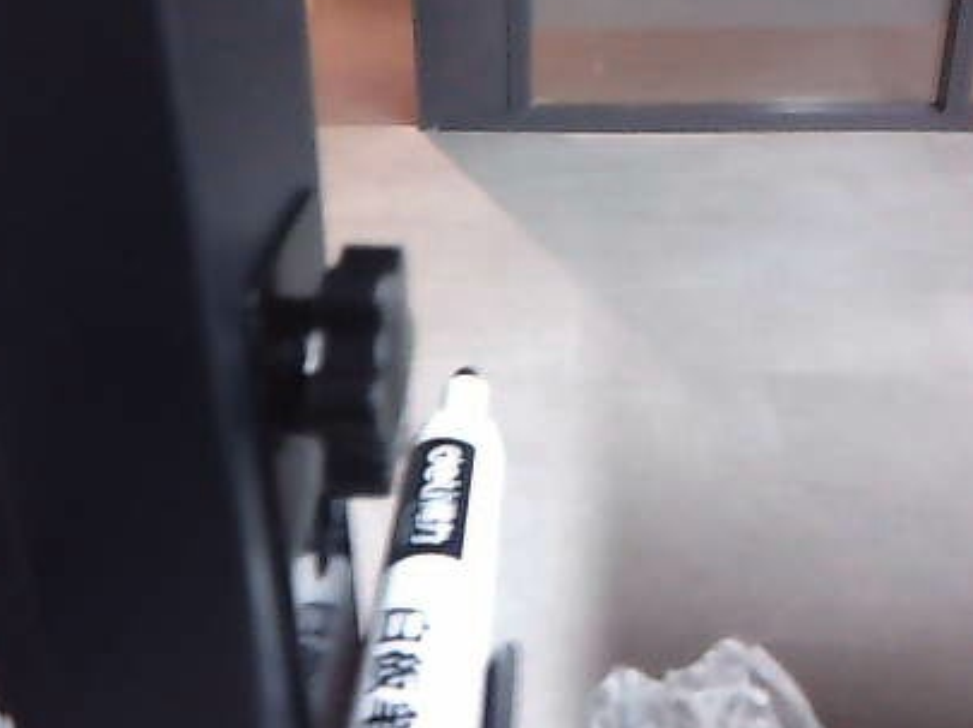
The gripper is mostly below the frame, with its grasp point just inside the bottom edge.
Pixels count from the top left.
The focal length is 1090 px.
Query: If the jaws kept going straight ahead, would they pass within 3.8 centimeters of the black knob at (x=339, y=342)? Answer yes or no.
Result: yes
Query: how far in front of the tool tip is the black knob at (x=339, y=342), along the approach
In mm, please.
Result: Roughly 16 millimeters.
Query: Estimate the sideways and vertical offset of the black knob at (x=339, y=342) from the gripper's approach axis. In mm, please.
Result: Right by 3 millimeters and up by 28 millimeters.
